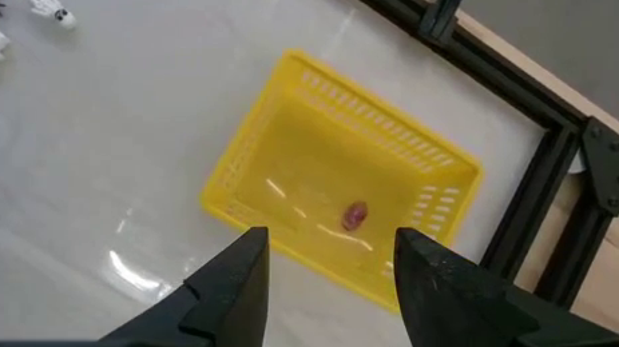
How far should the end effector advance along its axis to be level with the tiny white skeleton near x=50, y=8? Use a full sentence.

Depth-wise, along the approach, the tiny white skeleton near x=50, y=8 lies in front of the fingers by 8.4 in.

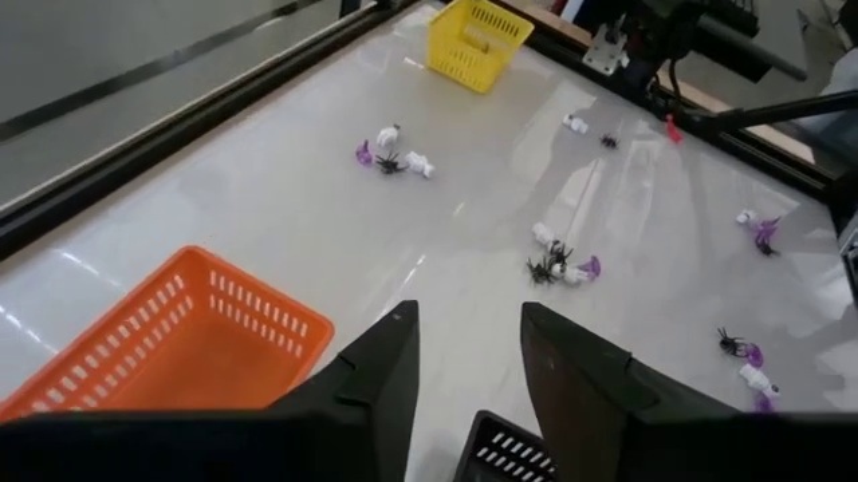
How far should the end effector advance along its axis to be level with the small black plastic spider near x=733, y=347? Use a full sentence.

Depth-wise, along the approach, the small black plastic spider near x=733, y=347 lies in front of the fingers by 10.8 in.

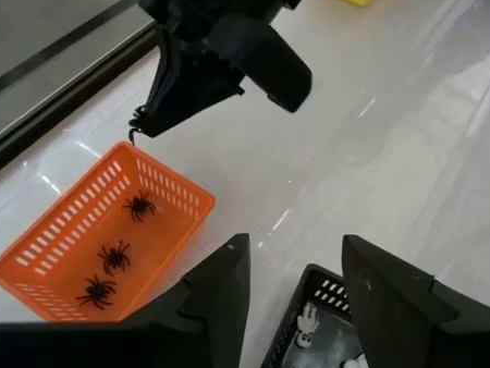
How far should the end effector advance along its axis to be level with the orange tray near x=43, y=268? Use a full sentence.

Depth-wise, along the approach, the orange tray near x=43, y=268 lies in front of the fingers by 6.7 in.

